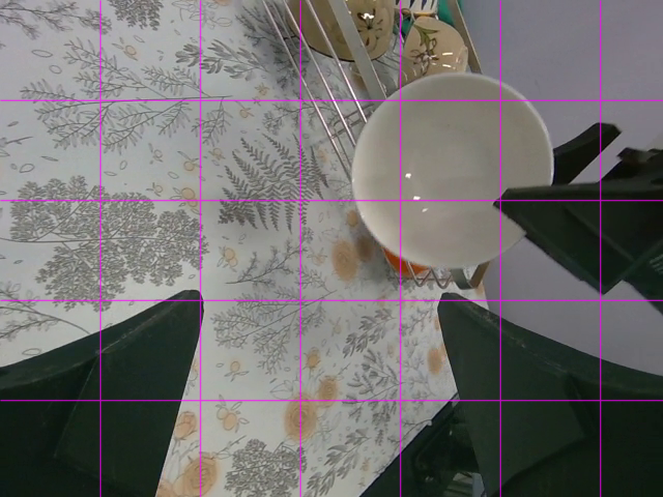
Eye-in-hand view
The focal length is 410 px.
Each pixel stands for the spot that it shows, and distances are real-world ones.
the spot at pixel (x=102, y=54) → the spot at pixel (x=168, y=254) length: 15.4cm
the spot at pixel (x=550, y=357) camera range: 8.5cm
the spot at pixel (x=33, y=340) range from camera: 23.5cm
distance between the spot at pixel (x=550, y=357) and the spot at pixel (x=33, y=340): 26.6cm
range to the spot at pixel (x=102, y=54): 29.4cm
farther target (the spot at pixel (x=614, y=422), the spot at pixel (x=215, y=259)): The spot at pixel (x=215, y=259)
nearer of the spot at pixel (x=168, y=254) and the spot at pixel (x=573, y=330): The spot at pixel (x=168, y=254)
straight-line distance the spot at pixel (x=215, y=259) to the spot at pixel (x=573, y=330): 63.9cm
